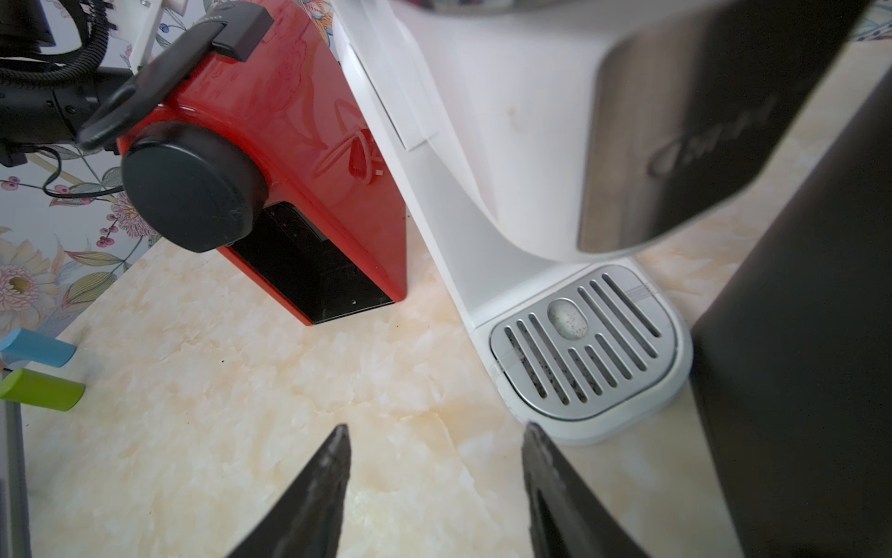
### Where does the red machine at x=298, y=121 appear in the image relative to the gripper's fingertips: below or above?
above

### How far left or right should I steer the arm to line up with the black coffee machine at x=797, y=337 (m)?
right by 0.125

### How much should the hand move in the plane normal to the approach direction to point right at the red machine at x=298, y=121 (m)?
left by 0.094, then up by 0.076

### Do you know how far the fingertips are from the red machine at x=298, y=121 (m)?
0.204

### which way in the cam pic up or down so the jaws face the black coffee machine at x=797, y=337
up

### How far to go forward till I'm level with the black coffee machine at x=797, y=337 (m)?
0.025

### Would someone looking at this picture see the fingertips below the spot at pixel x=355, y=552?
no

